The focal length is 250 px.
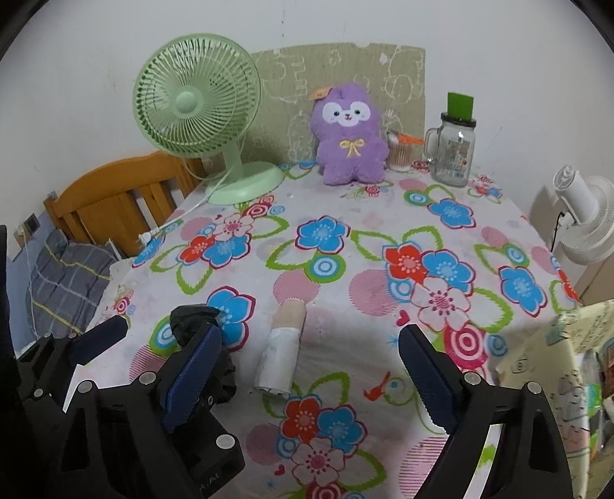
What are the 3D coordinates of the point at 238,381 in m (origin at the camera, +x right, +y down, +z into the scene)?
(-0.063, 0.121, 0.197)

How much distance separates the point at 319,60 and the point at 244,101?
0.791ft

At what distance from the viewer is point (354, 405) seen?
170mm

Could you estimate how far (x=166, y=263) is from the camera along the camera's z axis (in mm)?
341

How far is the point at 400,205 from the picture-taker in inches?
15.14

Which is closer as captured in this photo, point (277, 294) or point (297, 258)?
point (277, 294)

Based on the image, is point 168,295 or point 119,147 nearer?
point 168,295

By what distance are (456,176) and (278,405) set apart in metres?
0.48

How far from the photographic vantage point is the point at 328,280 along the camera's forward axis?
280mm

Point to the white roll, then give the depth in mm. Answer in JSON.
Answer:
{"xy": [281, 348], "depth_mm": 206}

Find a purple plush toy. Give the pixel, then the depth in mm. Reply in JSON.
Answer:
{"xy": [348, 136], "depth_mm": 411}

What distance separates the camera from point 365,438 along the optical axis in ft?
0.48

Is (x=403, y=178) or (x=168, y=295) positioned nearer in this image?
(x=168, y=295)

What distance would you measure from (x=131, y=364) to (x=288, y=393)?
194 millimetres

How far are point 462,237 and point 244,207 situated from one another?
0.37 metres

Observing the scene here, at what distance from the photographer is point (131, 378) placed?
0.20 m

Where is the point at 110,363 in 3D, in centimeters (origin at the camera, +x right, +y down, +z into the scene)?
(-24.8, 13.9, 20.9)

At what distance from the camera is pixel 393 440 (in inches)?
5.53

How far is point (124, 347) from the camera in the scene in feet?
0.75

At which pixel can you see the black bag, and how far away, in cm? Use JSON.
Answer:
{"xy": [191, 322], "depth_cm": 21.3}
